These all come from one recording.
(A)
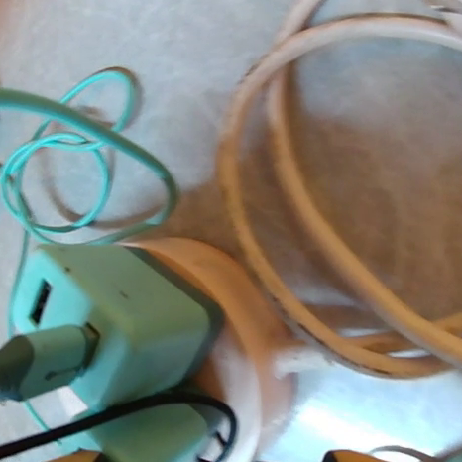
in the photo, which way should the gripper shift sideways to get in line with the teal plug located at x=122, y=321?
left

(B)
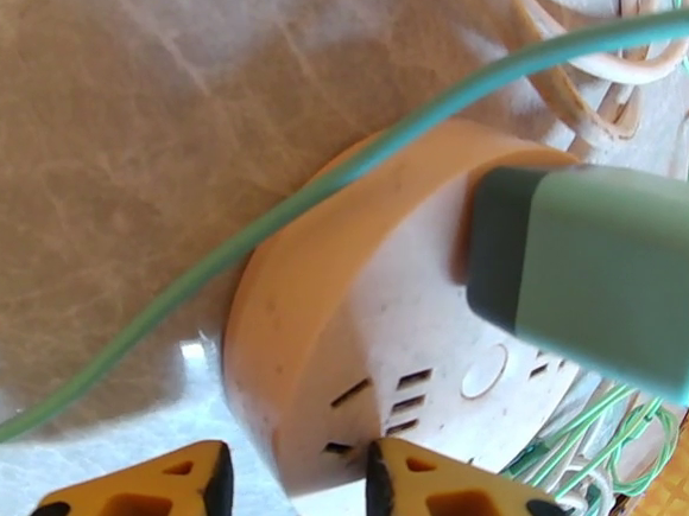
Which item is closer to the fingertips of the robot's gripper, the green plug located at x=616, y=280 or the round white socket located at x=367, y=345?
round white socket

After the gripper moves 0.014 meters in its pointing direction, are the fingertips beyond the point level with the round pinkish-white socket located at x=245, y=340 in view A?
No

